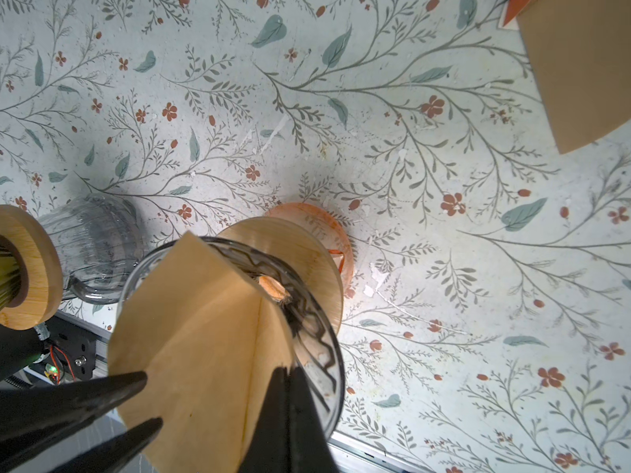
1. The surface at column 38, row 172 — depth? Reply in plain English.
Maybe 0.296 meters.
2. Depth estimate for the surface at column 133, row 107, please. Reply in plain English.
I'd estimate 0.259 meters.
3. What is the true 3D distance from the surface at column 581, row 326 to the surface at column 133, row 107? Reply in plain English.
I get 0.451 meters.
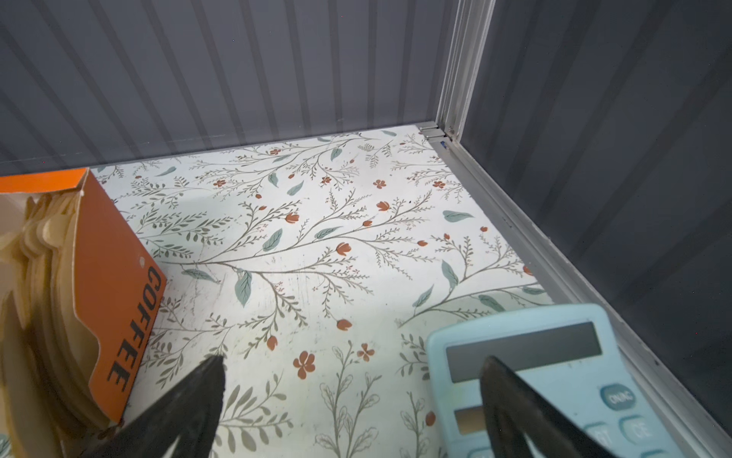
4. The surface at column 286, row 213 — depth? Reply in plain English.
Maybe 0.300 meters.
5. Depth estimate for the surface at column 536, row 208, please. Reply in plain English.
I'd estimate 0.326 meters.
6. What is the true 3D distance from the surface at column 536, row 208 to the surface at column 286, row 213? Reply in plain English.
I get 0.312 meters.
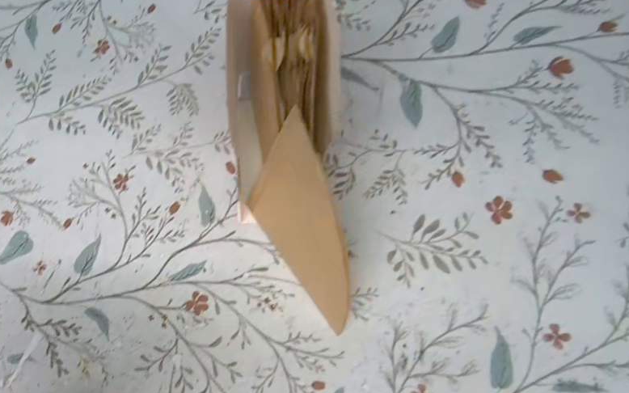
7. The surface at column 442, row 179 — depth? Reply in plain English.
Maybe 0.403 meters.
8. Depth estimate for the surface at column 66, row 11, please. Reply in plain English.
I'd estimate 0.437 meters.
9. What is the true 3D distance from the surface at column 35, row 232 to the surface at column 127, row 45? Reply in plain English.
I get 0.161 meters.
